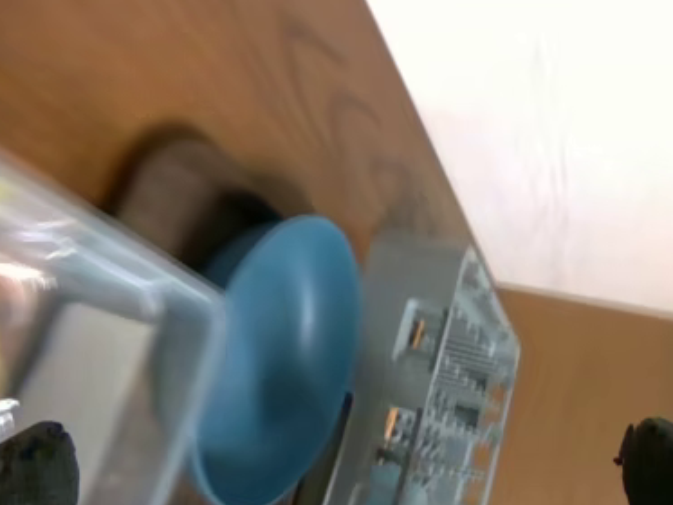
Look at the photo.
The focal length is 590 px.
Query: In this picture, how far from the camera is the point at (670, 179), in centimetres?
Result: 65 centimetres
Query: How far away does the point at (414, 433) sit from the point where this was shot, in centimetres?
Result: 53 centimetres
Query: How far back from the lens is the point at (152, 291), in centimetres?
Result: 24 centimetres
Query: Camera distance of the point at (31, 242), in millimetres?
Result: 257 millimetres
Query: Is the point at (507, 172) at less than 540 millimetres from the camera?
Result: no
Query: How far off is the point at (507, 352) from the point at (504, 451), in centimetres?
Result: 24 centimetres
